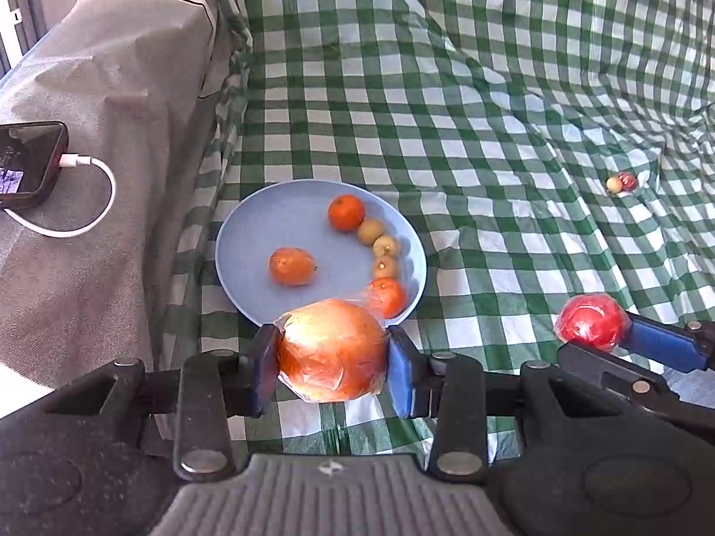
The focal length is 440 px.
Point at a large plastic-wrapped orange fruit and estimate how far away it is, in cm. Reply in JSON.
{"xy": [333, 348], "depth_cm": 12.4}
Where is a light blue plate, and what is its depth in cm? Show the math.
Pixel: (254, 243)
Opposite edges: (214, 251), (423, 252)
Span in pixels = √((423 − 214)² + (252 − 251)²) = 209 px
Real span ≈ 19.8 cm
Distance from the camera = focal length × real span / span in pixels = 440 × 19.8 / 209 = 41.7 cm
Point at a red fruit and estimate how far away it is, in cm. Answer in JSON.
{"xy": [591, 320], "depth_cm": 16.5}
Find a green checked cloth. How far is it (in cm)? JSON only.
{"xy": [464, 74], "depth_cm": 64.4}
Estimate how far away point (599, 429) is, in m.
0.06
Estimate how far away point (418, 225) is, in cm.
47.6
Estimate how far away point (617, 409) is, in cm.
6.9
